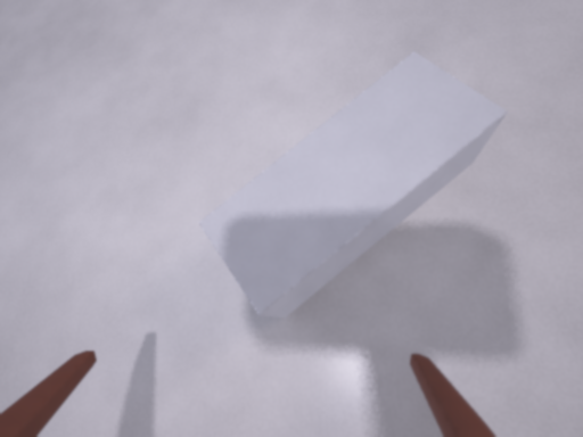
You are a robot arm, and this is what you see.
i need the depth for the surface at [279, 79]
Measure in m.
Maybe 0.128 metres.

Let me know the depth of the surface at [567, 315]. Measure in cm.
Close to 7.9 centimetres.

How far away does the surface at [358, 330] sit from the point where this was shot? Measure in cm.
Somewhere near 8.9 centimetres.

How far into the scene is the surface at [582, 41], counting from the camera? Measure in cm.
Its depth is about 10.3 centimetres.

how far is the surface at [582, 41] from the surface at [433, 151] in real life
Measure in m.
0.085 metres or so.

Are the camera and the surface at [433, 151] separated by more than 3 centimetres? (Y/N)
Y

